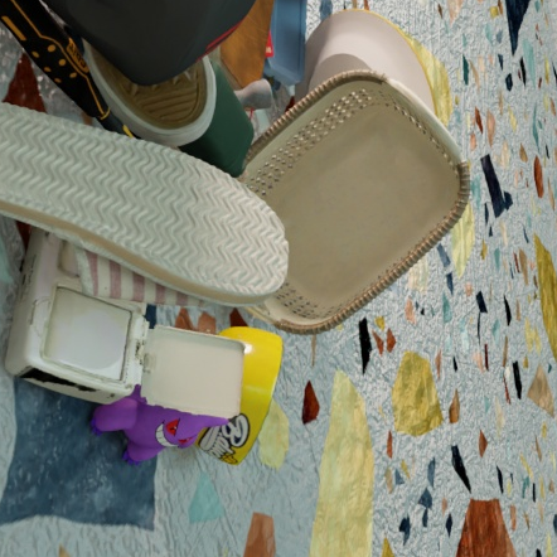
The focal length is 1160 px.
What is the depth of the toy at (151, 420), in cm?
90.7
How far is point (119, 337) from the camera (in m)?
0.795
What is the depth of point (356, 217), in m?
1.031
